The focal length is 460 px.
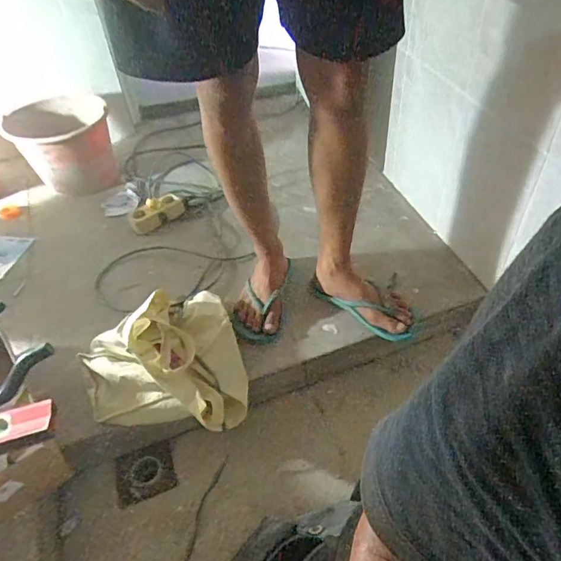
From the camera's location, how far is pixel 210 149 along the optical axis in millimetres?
835

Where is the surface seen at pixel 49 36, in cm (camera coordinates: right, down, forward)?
(-62.7, -66.4, 137.8)

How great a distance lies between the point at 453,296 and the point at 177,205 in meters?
0.736

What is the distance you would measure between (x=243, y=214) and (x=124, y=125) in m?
0.913

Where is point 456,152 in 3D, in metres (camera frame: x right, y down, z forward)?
(0.431, -0.310, 1.123)

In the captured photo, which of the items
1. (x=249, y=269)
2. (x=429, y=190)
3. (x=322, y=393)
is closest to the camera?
(x=322, y=393)

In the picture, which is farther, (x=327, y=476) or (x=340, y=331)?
(x=340, y=331)

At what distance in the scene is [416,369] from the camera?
0.942 metres

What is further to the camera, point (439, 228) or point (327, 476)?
point (439, 228)

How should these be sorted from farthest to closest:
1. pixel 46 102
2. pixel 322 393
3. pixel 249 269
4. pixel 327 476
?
pixel 46 102 → pixel 249 269 → pixel 322 393 → pixel 327 476

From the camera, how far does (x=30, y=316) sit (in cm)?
110.5

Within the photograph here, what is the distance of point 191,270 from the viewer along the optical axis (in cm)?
114.2

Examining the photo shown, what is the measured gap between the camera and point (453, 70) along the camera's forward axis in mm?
1009

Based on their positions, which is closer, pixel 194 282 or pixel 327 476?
pixel 327 476

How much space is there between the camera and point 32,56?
4.588 feet

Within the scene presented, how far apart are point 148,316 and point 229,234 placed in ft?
1.307

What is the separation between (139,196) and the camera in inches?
54.33

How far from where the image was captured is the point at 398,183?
1.295 metres

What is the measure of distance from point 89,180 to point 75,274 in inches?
14.44

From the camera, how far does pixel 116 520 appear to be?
0.809 meters

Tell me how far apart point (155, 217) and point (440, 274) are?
73.9 cm

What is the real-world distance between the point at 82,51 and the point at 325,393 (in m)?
1.202

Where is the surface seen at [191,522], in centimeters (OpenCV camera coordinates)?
(-15.5, 42.6, 80.6)
